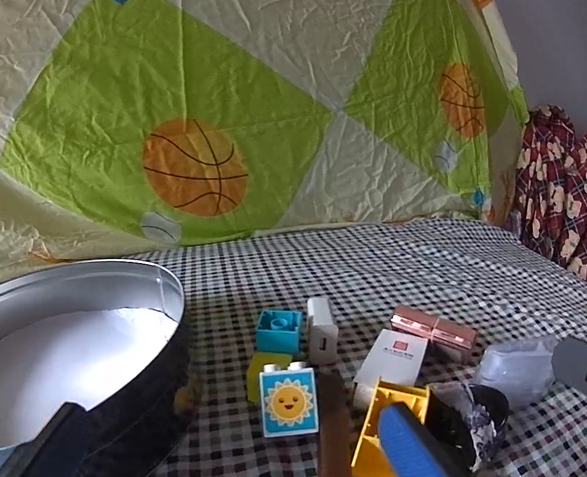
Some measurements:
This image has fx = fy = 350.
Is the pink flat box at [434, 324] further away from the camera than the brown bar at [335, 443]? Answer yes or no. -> Yes.
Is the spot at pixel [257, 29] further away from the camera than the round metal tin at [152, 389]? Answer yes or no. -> Yes.
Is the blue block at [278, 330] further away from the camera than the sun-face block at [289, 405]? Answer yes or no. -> Yes.
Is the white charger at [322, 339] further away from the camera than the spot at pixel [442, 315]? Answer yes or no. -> No.
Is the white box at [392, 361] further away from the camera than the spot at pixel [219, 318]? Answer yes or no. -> No.
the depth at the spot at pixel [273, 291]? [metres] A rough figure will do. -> ~0.40 m.
